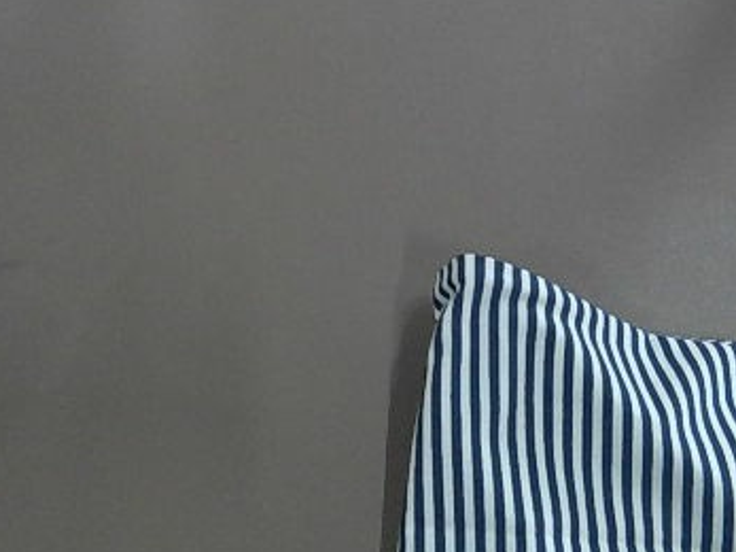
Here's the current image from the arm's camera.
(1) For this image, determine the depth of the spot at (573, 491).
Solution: Somewhere near 32 centimetres.
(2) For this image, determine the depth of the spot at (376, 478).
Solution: Somewhere near 31 centimetres.
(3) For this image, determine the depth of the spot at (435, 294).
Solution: Somewhere near 34 centimetres.
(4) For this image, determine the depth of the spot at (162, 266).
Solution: Somewhere near 33 centimetres.
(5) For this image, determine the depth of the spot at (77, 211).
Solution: Somewhere near 34 centimetres.
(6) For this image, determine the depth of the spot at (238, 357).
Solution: Somewhere near 32 centimetres.
